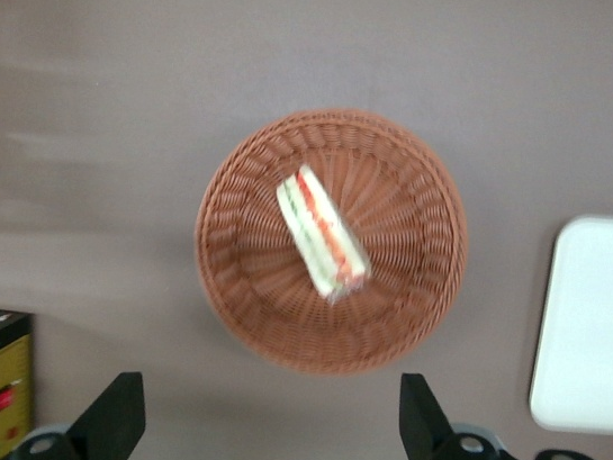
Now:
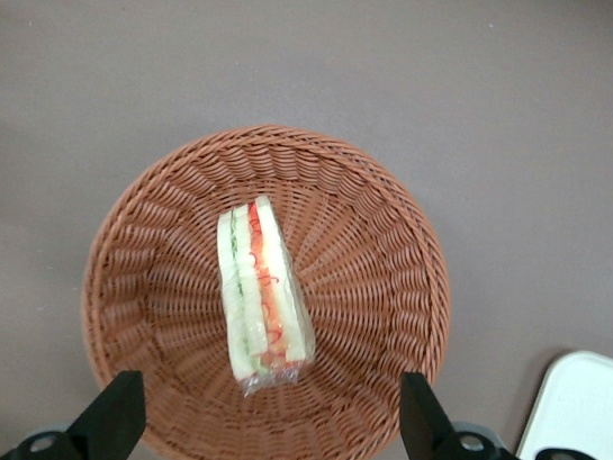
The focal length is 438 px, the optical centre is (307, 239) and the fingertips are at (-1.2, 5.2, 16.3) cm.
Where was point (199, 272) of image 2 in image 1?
[272, 234]
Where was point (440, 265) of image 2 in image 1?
[448, 182]
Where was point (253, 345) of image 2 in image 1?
[328, 271]
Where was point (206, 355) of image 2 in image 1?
[293, 291]
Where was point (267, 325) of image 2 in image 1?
[333, 256]
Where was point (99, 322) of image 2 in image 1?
[215, 285]
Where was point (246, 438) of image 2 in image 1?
[338, 340]
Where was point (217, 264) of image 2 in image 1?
[285, 224]
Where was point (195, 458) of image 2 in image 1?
[306, 361]
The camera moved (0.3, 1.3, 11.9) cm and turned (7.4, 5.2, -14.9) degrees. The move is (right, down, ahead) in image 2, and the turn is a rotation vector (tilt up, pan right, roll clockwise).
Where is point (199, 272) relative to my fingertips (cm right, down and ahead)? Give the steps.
In image 1: (272, 234)
Lens distortion: small
Without the rotation = (272, 234) rotated by (-7.4, -5.2, 14.9) degrees = (227, 276)
Disparity in x = 227 - 199 = 28 px
Pixels from centre = 227 - 307 = -80 px
Depth = (focal length * move right - pixels from centre * move ahead) / disparity = (438 * 0.3 - (-80) * 11.9) / 28 = (131.4 - (-952)) / 28 = 1083.4 / 28 = 38.7 cm
Right of the camera = (x - centre x) * depth / focal length = (199 - 307) * 38.7 / 438 = -9.5 cm
Down from the camera = (y - centre y) * depth / focal length = (272 - 239) * 38.7 / 438 = 2.9 cm
From the fingertips = (right, down, depth) - fingertips = (-9.5, 2.9, 38.7) - (-1.2, 5.2, 16.3) = (-8.3, -2.3, 22.4) cm
Between the fingers? no
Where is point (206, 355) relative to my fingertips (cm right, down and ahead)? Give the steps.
In image 1: (293, 291)
Lens distortion: small, but the parallax is too slight for a reliable depth
Depth by eye ≈ 38.4 cm
Right of the camera = (x - centre x) * depth / focal length = (206 - 307) * 38.4 / 438 = -8.9 cm
Down from the camera = (y - centre y) * depth / focal length = (355 - 239) * 38.4 / 438 = 10.2 cm
From the fingertips = (right, down, depth) - fingertips = (-8.9, 10.2, 38.4) - (-1.2, 5.2, 16.3) = (-7.7, 5.0, 22.1) cm
Between the fingers? no
